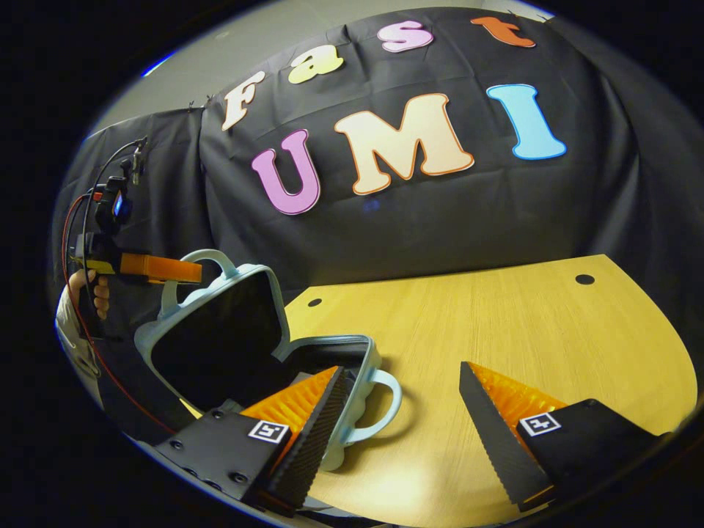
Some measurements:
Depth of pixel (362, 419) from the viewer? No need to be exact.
roughly 319 millimeters
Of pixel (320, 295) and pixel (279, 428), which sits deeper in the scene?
pixel (320, 295)
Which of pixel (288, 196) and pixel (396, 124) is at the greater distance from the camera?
pixel (288, 196)
